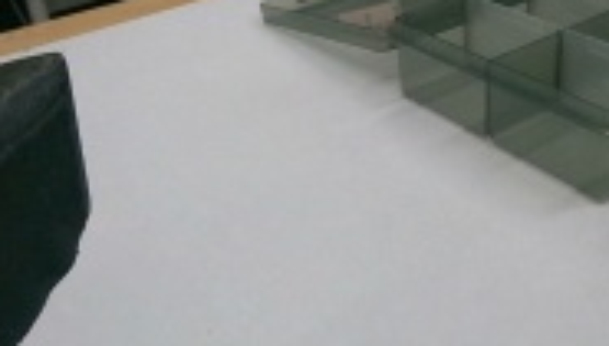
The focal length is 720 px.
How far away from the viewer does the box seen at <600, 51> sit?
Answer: 11.5 inches
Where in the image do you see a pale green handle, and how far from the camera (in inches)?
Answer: Not in this picture
